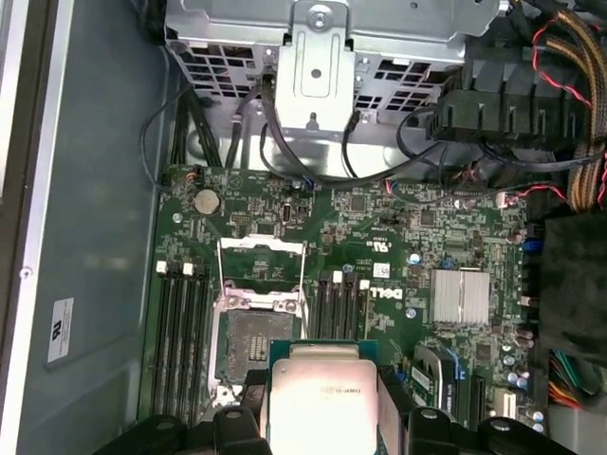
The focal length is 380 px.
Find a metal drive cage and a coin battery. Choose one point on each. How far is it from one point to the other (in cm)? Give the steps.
Metal drive cage: pixel (317, 57), depth ≈ 23.5 cm
Coin battery: pixel (204, 200), depth ≈ 30.2 cm
Gap across the image ≈ 12.2 cm
Depth gap = 30.2 − 23.5 = 6.7 cm
Distance = √(gap across the image² + depth gap²) = √(12.2² + 6.7²) = 13.9 cm
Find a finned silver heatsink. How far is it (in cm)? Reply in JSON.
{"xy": [460, 297], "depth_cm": 29.8}
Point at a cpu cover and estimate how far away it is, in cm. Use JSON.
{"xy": [248, 243], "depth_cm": 30.4}
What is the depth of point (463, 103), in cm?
24.1
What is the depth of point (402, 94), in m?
0.293
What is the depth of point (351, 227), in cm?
30.9
